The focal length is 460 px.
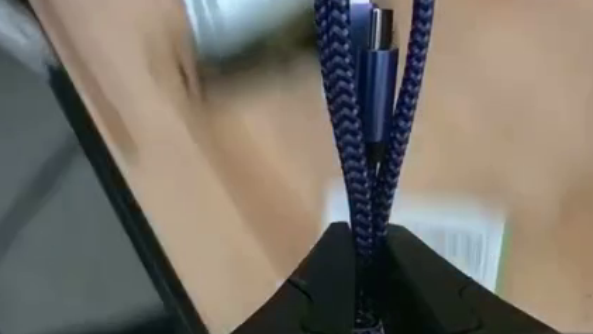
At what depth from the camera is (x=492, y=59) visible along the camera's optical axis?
0.202 meters

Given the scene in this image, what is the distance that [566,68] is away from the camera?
185mm

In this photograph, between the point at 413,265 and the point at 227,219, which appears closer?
the point at 413,265

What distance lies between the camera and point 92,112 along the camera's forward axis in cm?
34.8

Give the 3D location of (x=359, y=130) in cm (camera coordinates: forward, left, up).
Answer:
(9.0, -1.3, 0.7)

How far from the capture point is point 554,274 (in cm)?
18.2

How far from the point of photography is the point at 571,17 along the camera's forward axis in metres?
0.185

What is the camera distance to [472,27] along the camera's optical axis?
8.18 inches

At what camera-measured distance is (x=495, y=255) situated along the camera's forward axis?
0.639 feet

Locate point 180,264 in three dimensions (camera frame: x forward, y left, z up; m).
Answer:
(0.292, 0.071, -0.061)

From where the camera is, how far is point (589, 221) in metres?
0.177

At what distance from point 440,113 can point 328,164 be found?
0.208ft

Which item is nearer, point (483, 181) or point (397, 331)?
point (397, 331)

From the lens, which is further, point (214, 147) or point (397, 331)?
point (214, 147)

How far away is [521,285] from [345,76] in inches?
5.93

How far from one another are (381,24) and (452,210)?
14.0 cm

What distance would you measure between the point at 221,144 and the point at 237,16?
7.5 cm

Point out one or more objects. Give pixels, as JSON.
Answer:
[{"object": "folded blue braided cable", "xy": [372, 73]}]
